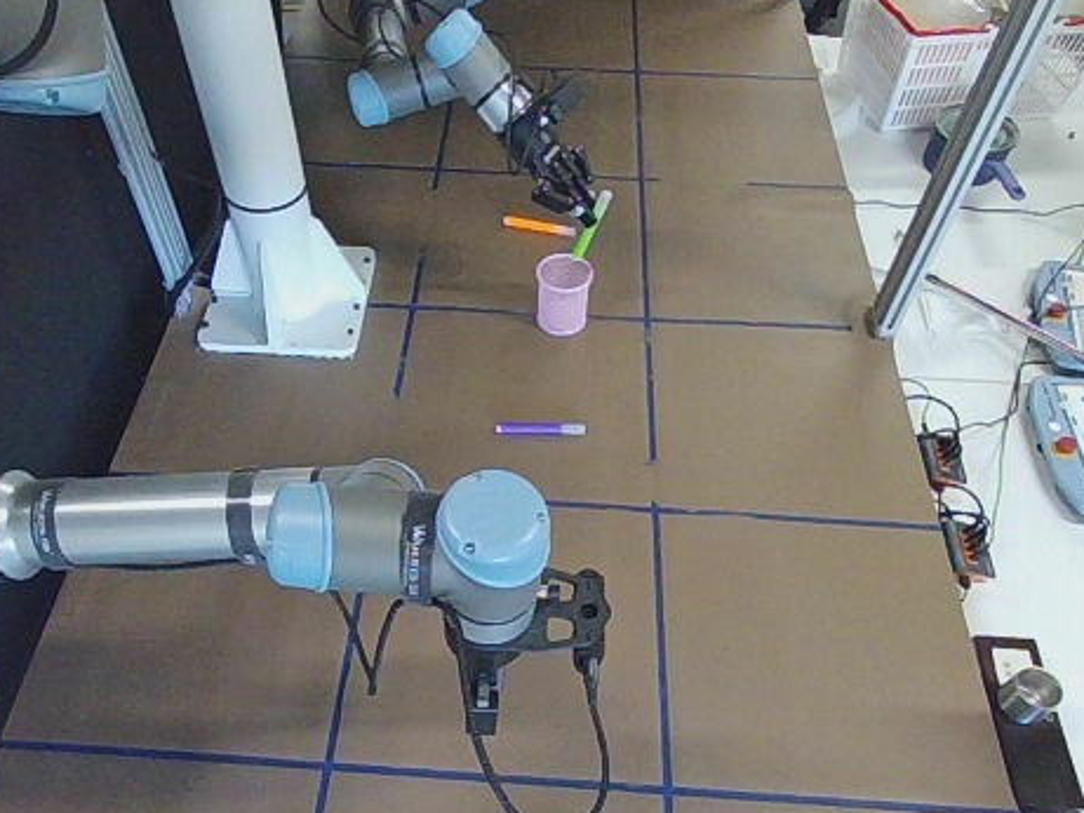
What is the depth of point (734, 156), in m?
1.746
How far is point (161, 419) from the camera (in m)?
1.336
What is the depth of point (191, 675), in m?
1.090
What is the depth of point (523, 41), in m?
2.000
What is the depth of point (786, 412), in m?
1.347
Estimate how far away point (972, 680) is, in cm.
108.7
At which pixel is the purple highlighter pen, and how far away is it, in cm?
(502, 428), 132.0 cm
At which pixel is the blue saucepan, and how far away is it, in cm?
(948, 123), 120.6 cm
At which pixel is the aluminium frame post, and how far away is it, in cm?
(991, 95), 110.2 cm
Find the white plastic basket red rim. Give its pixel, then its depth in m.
(915, 48), 1.807 m
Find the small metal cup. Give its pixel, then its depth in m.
(1031, 694), 1.091 m
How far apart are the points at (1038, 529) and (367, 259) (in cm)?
118.6
